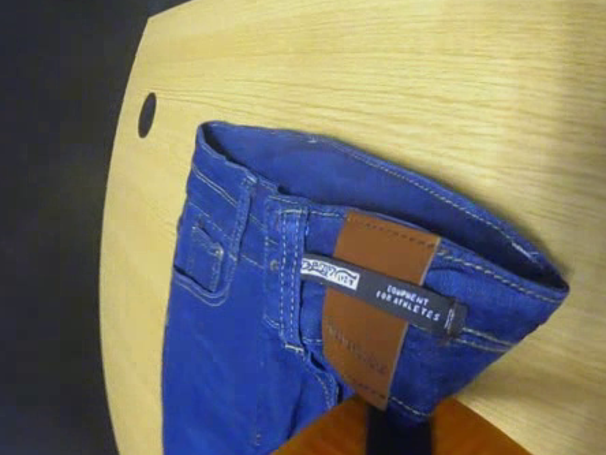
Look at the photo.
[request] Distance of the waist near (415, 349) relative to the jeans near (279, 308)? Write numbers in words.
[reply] One hundred two millimetres
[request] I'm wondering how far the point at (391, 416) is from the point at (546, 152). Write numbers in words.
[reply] One hundred thirteen millimetres
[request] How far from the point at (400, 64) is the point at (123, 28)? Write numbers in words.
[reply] Four hundred thirty-three millimetres
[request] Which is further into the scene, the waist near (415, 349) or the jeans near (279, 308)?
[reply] The jeans
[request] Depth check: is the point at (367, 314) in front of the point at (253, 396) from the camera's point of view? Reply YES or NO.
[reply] YES
